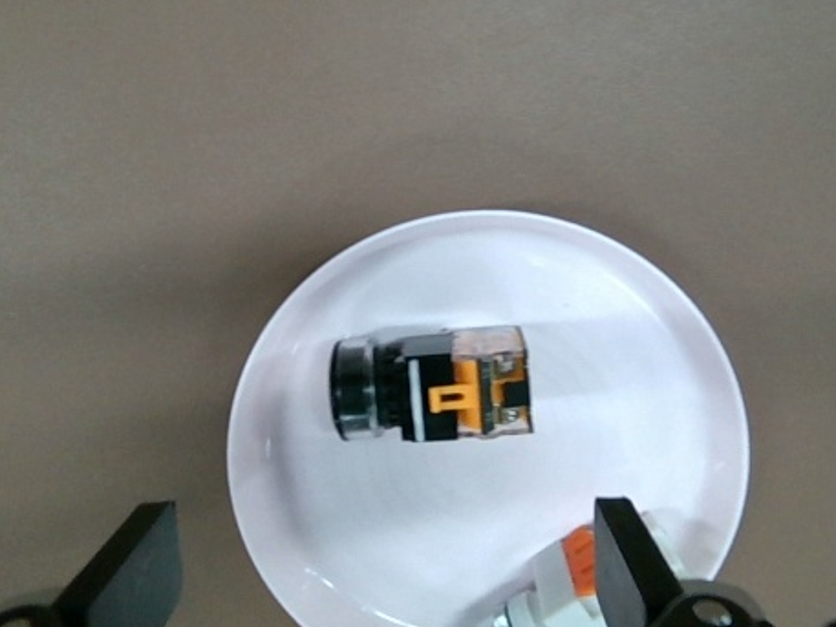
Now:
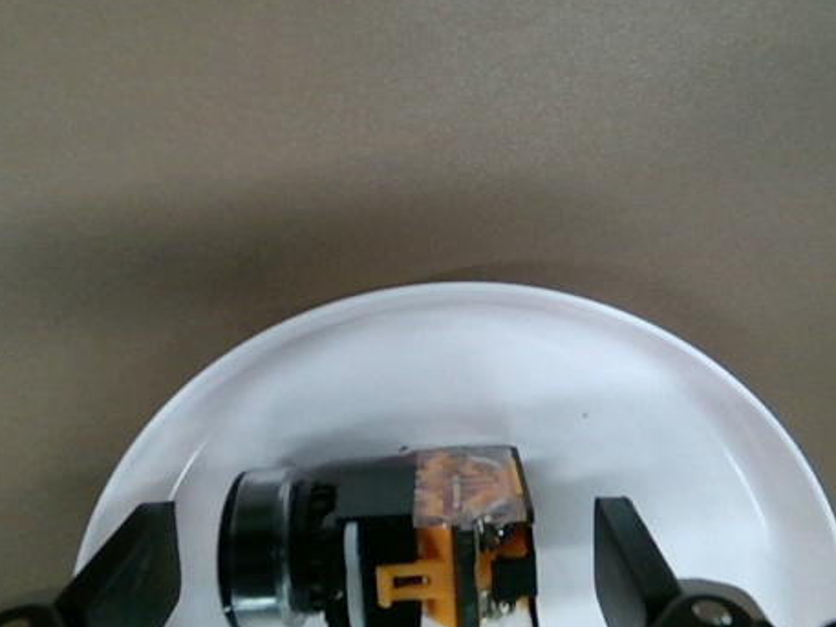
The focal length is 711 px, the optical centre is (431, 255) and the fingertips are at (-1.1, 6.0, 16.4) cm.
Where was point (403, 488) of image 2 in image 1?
[445, 344]
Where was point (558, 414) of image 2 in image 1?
[547, 302]
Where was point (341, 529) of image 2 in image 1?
[407, 363]
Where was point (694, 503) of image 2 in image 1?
[640, 365]
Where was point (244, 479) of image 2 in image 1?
[340, 345]
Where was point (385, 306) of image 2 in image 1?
[429, 228]
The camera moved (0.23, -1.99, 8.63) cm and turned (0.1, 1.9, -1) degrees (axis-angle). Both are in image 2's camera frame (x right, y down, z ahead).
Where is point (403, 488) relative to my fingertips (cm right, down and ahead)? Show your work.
In image 1: (445, 344)
Lens distortion: small
With the camera's turn undone = (445, 344) rotated by (-0.1, -1.9, 1) degrees = (420, 345)
Parallax in y = 345 − 488 = -143 px
Pixels from centre = 345 − 255 = 90 px
Depth = (focal length × move down − pixels from centre × move ahead) / parallax = (711 × (-1.99) − 90 × 8.63) / (-143) = (-1414.89 − 776.7) / (-143) = -2191.59 / (-143) = 15.3 cm
Right of the camera = (x − centre x) × depth / focal length = (403 − 431) × 15.3 / 711 = -0.6 cm
Down from the camera = (y − centre y) × depth / focal length = (488 − 255) × 15.3 / 711 = 5.0 cm
From the fingertips = (right, down, depth) − fingertips = (-0.6, 5.0, 15.3) − (-1.1, 6.0, 16.4) = (0.5, -1.0, -1.1) cm
Is that point where the fingertips would close? maybe
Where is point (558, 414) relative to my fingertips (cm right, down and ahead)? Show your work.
In image 1: (547, 302)
Lens distortion: small
With the camera's turn undone = (547, 302) rotated by (-0.1, -1.9, 1) degrees = (522, 305)
Parallax in y = 305 − 414 = -109 px
Pixels from centre = 305 − 255 = 50 px
Depth = (focal length × move down − pixels from centre × move ahead) / parallax = (711 × (-1.99) − 50 × 8.63) / (-109) = (-1414.89 − 431.5) / (-109) = -1846.39 / (-109) = 16.9 cm
Right of the camera = (x − centre x) × depth / focal length = (558 − 431) × 16.9 / 711 = 3.0 cm
Down from the camera = (y − centre y) × depth / focal length = (414 − 255) × 16.9 / 711 = 3.8 cm
From the fingertips = (right, down, depth) − fingertips = (3.0, 3.8, 16.9) − (-1.1, 6.0, 16.4) = (4.1, -2.2, 0.5) cm
Is that point where the fingertips would close? no
